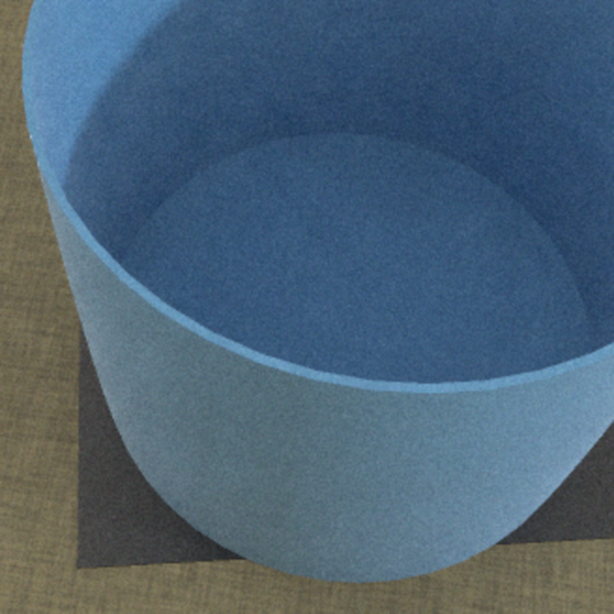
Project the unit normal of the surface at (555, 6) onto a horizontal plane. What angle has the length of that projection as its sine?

about 89°

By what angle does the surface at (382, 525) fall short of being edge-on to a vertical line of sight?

about 1°

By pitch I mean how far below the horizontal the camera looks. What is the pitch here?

about 62°

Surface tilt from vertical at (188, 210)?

about 90°

